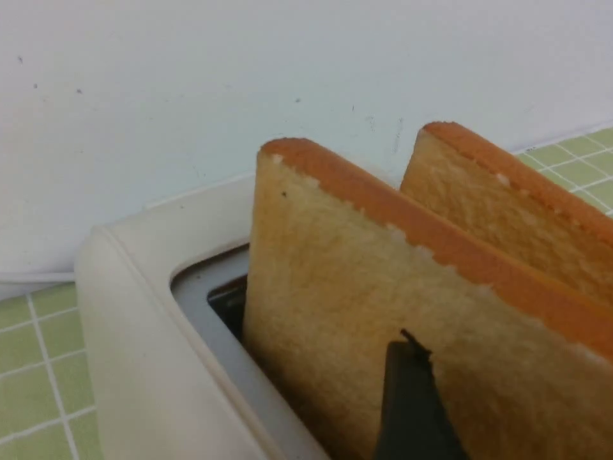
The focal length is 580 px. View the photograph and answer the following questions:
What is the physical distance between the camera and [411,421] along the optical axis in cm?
8.7

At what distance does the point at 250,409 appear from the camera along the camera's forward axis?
15.1 cm

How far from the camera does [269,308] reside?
16.0cm

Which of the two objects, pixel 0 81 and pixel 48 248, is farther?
pixel 48 248

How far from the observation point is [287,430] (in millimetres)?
146

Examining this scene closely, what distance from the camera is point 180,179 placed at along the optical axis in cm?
42.9

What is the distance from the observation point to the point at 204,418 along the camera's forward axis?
0.495 feet

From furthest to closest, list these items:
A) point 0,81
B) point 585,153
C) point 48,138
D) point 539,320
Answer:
point 585,153, point 48,138, point 0,81, point 539,320

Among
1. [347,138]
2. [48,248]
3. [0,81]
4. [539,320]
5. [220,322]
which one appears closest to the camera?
[539,320]

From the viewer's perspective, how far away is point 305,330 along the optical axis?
0.150m

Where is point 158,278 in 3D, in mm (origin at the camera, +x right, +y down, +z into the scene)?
(-48, 16, 187)

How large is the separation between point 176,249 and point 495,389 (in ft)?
0.404

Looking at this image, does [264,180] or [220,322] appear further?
[220,322]

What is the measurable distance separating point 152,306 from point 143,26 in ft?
0.764

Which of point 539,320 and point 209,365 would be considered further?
point 209,365

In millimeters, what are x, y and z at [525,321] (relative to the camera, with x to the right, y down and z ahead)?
(38, 16, 100)

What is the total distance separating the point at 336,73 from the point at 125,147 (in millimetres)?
169

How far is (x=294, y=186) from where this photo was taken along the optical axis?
13.5cm

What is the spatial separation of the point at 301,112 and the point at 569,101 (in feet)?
1.129

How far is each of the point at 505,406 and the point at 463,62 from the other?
0.453 meters

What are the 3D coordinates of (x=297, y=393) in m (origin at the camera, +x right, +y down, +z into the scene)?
(-0.002, 0.046, 0.162)

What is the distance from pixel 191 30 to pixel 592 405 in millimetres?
336

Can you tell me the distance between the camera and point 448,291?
11.0 centimetres
